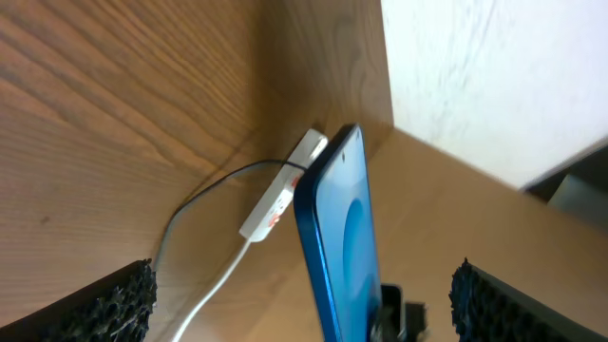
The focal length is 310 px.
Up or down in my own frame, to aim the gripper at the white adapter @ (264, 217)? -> down
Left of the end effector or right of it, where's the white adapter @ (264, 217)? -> left
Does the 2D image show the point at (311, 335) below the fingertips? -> yes
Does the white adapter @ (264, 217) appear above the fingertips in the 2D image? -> yes
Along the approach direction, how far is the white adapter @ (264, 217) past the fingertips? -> 33.5 cm
